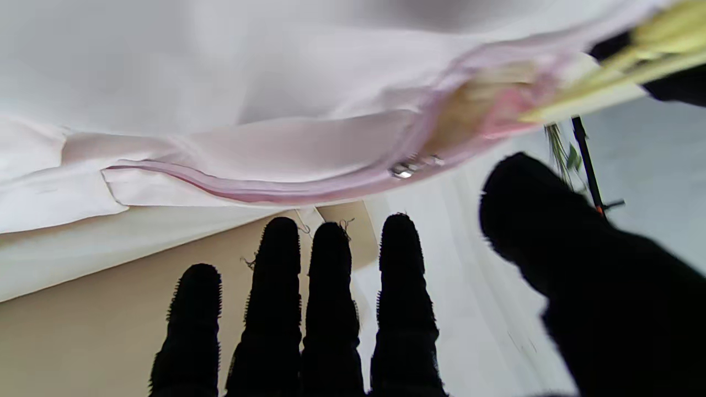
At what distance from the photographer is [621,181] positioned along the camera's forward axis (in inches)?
32.78

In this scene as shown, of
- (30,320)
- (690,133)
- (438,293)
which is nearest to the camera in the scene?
(30,320)

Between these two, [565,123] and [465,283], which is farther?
[565,123]

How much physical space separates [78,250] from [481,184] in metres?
0.691

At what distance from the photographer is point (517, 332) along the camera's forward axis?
60.1cm

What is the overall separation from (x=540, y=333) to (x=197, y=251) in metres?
0.679

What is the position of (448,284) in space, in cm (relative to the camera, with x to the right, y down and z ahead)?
(20.7, 16.5, 57.6)

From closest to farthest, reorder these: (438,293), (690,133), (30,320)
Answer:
(30,320) → (438,293) → (690,133)

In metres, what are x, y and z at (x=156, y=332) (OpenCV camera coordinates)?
(-0.204, 0.150, 0.333)

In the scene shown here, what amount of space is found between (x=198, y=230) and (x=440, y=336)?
0.445m

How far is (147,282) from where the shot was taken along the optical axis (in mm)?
341

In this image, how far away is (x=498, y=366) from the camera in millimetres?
562

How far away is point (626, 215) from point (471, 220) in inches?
21.27

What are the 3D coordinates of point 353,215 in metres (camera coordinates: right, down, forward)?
(0.022, 0.030, 0.509)

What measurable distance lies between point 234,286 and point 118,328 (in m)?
0.124

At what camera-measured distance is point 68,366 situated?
291 millimetres

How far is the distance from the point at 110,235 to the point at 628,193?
1.159 meters

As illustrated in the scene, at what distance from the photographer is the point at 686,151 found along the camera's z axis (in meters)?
0.760

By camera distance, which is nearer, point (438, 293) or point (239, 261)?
point (239, 261)

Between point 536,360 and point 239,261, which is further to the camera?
point 536,360

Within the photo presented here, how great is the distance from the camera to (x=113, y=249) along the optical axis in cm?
33.0

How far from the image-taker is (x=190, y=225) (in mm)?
372

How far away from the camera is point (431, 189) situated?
608mm
